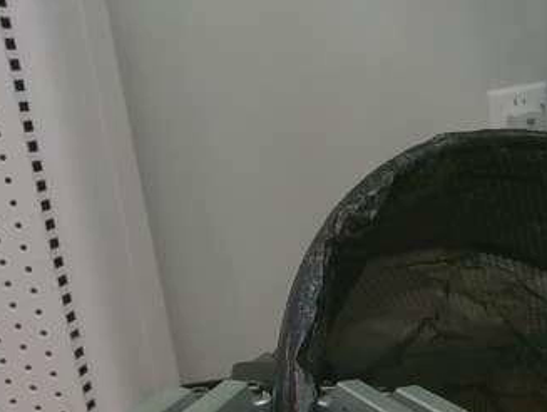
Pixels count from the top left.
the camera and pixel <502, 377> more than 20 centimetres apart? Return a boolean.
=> True
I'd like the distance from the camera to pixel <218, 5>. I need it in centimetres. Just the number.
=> 92
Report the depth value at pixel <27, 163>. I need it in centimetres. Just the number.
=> 44
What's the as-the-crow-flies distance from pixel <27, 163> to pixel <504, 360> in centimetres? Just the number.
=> 32
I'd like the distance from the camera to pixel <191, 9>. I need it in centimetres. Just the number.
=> 92
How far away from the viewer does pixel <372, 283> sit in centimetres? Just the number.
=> 27
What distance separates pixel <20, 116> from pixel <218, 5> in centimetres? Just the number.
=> 54
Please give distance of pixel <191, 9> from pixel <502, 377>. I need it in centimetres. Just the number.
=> 75
